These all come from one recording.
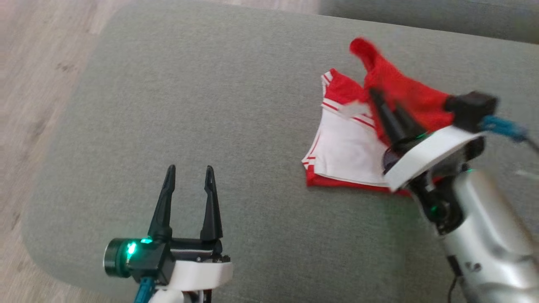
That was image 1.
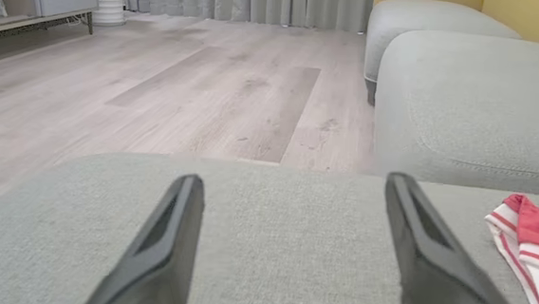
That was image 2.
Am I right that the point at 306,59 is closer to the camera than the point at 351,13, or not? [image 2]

yes

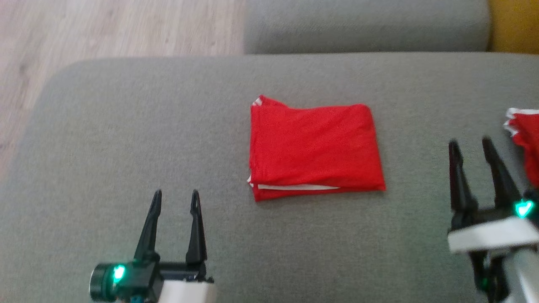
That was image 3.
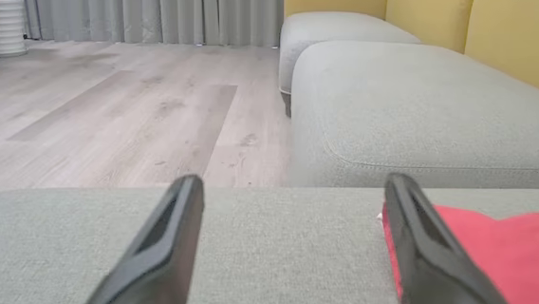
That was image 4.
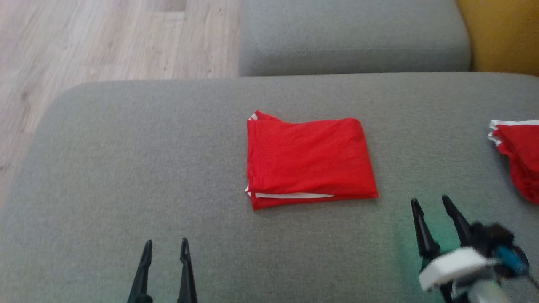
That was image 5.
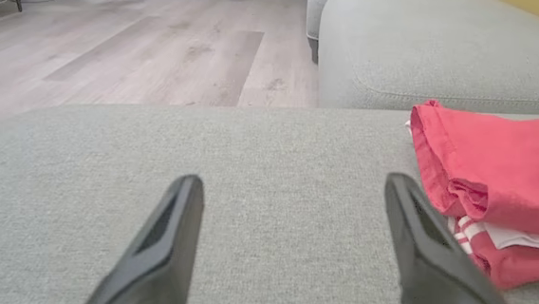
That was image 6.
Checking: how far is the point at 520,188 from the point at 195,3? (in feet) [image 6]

Best guess: 10.1 feet.

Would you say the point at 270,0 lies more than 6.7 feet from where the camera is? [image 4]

yes

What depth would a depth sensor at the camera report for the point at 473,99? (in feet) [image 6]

2.1 feet from the camera.

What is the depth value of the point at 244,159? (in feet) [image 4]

About 4.9 feet.

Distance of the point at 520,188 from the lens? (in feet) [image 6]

Roughly 0.8 feet from the viewpoint.

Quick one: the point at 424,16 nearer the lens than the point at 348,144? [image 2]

no

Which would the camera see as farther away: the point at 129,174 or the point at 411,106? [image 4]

It's the point at 129,174.

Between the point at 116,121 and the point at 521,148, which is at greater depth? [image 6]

I'd go with the point at 116,121.

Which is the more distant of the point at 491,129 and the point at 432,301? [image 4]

The more distant is the point at 491,129.

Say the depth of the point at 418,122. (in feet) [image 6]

It's roughly 1.2 feet from the lens.

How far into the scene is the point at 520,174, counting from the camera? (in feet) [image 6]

Roughly 0.8 feet from the viewpoint.

